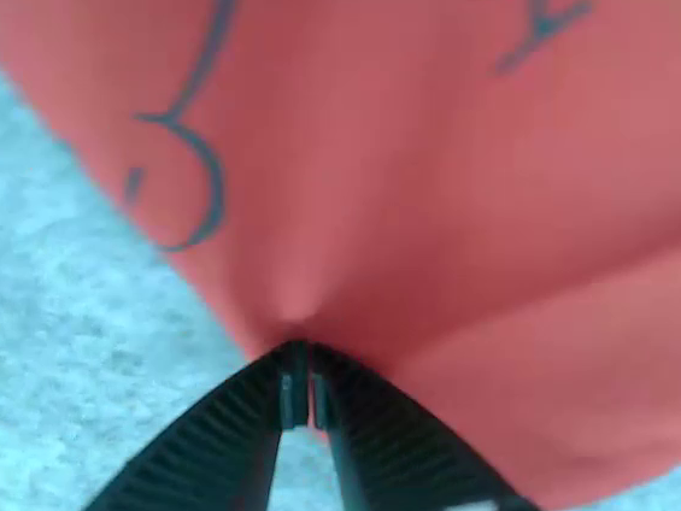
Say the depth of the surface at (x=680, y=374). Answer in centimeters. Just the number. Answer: 14.4
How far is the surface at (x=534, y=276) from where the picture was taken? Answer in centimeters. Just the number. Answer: 12.1
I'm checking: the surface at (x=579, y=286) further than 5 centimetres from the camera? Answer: yes
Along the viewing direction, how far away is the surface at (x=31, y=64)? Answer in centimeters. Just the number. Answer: 10.1
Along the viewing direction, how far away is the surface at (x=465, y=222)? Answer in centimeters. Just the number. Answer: 11.4
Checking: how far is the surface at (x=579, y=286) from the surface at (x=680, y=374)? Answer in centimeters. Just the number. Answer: 4.8
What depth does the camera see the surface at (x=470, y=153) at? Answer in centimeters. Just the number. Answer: 10.7
